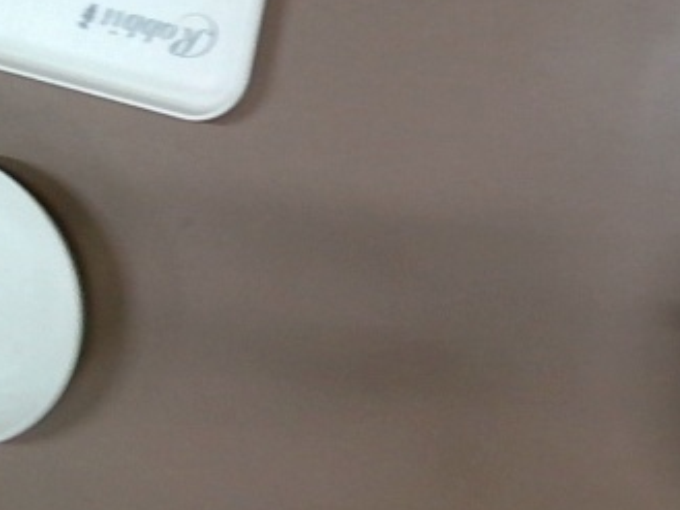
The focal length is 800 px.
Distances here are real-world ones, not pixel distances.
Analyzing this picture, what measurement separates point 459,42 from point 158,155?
0.663 ft

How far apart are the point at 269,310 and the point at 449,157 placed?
0.151 meters

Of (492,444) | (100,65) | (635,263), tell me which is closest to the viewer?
(635,263)

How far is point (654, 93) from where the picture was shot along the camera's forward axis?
43.7 centimetres

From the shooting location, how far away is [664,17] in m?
0.430

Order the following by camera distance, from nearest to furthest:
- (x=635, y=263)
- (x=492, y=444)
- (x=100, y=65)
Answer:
1. (x=635, y=263)
2. (x=492, y=444)
3. (x=100, y=65)

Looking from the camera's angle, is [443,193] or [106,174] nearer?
[443,193]

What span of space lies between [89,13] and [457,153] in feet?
0.790

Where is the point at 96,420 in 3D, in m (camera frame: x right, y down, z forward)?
(-0.163, 0.113, 0.571)

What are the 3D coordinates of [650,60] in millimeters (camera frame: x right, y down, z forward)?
(175, -111, 435)

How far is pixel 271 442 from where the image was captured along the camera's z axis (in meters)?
0.536

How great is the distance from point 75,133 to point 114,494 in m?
0.245

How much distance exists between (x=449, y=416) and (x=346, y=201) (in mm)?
149

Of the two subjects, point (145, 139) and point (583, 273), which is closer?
point (583, 273)

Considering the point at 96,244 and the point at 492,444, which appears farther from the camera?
the point at 96,244

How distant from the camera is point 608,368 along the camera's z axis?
1.526ft

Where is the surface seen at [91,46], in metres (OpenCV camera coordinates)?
(-0.149, -0.127, 0.524)

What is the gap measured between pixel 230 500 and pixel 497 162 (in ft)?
0.946

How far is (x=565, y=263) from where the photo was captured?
46.4cm

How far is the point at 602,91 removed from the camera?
445 millimetres

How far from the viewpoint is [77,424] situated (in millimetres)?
575

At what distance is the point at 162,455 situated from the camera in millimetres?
560

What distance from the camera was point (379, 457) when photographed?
1.691 feet
